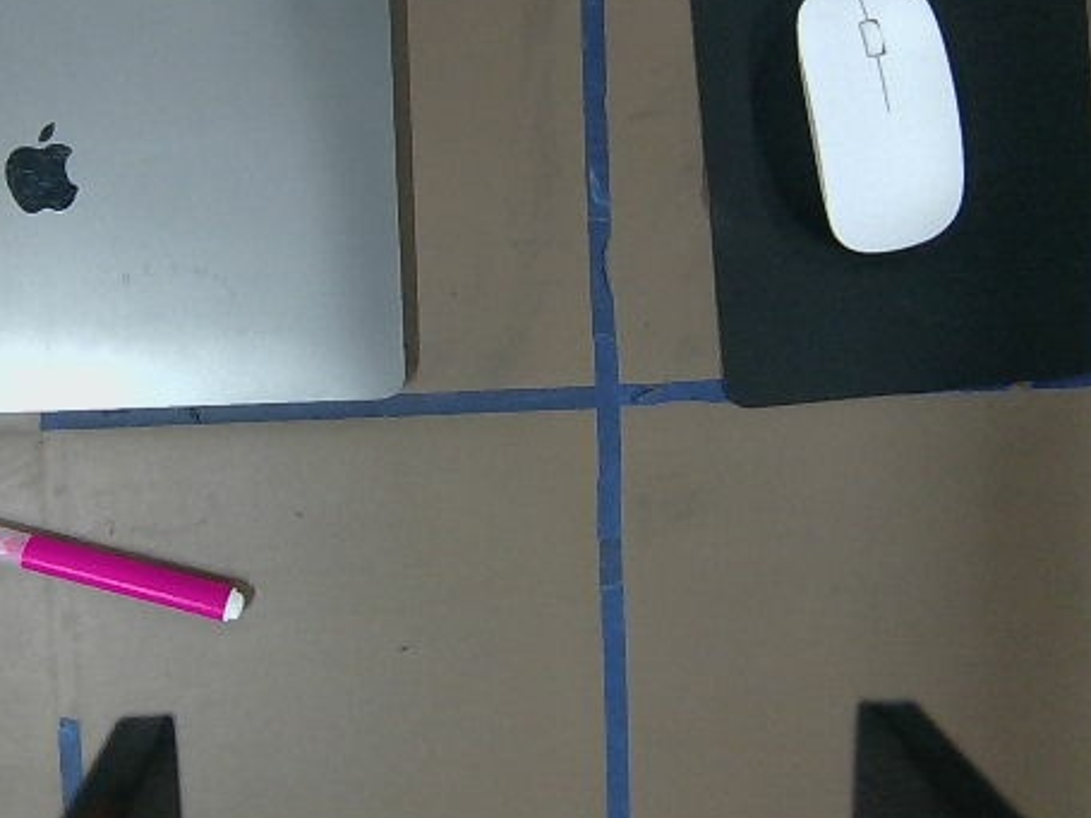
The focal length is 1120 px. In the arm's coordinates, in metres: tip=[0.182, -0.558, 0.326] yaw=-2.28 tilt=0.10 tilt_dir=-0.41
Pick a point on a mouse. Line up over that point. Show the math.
Mouse: pixel (888, 140)
Where the gripper would land: (481, 453)
Offset right in the picture ~ 0.166 m
Offset up in the picture ~ 0.127 m
Picture right, in the arm's axes = (cos(yaw), sin(yaw)) = (cos(-2.28), sin(-2.28)) = (-0.651, -0.759)
Picture up, in the arm's axes = (-sin(yaw), cos(yaw)) = (0.759, -0.651)
Move = offset right * picture right + offset up * picture up = 0.166 * (-0.651, -0.759) + 0.127 * (0.759, -0.651) = (-0.012, -0.209) m
New position = tip + move = (0.182, -0.558) + (-0.012, -0.209) = (0.170, -0.767) m
Length of the move = sqrt((-0.012)**2 + (-0.209)**2) = 0.209 m
Already lined up (within 0.02 m)? 0.209 >= 0.02, so no
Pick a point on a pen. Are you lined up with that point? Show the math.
Pen: pixel (51, 557)
Where the gripper would land: (481, 453)
Offset right in the picture ~ -0.190 m
Offset up in the picture ~ -0.041 m
Picture right, in the arm's axes = (cos(yaw), sin(yaw)) = (cos(-2.28), sin(-2.28)) = (-0.651, -0.759)
Picture up, in the arm's axes = (-sin(yaw), cos(yaw)) = (0.759, -0.651)
Move = offset right * picture right + offset up * picture up = -0.190 * (-0.651, -0.759) + (-0.041) * (0.759, -0.651) = (0.093, 0.171) m
New position = tip + move = (0.182, -0.558) + (0.093, 0.171) = (0.275, -0.387) m
Length of the move = sqrt(0.093**2 + 0.171**2) = 0.195 m
Lined up (within 0.02 m)? 0.195 >= 0.02, so no
